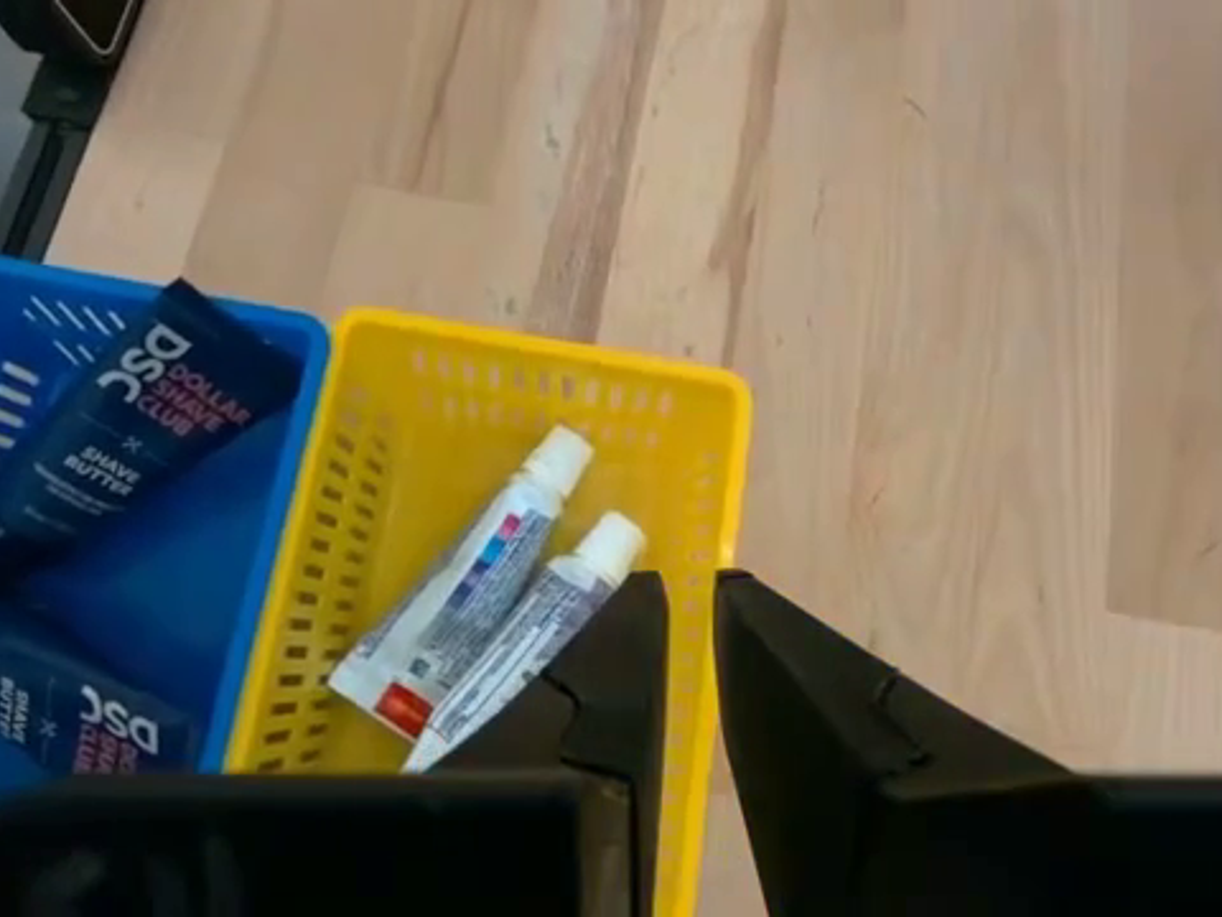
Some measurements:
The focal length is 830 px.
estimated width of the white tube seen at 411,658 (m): 0.025
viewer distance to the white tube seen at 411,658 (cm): 23.8
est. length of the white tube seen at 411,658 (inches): 3.9
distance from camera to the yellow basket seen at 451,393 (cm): 24.4
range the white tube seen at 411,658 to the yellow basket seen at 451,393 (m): 0.078
